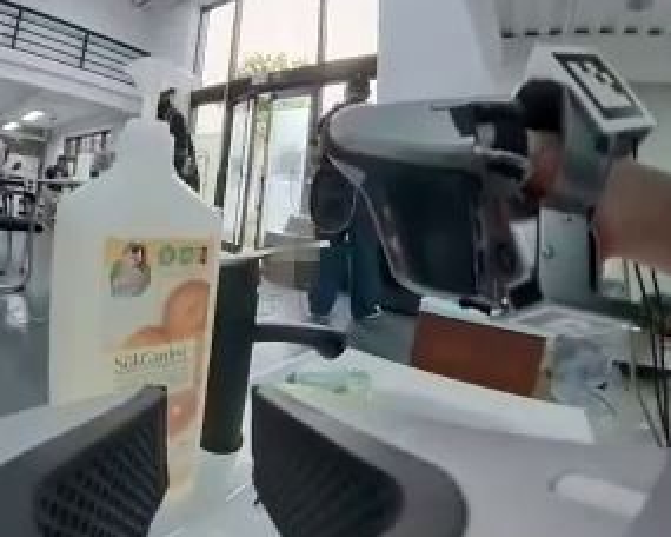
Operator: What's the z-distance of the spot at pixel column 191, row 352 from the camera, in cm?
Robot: Around 21.1cm.
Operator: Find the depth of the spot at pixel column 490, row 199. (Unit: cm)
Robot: Around 20.6cm.
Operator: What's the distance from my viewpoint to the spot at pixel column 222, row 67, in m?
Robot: Around 5.192m.
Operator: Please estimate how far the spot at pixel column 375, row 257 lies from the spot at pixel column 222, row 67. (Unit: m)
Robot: Around 4.459m.
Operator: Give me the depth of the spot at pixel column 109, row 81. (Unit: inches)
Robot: Around 185.4in.
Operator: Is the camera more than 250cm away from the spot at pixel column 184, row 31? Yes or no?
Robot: Yes.
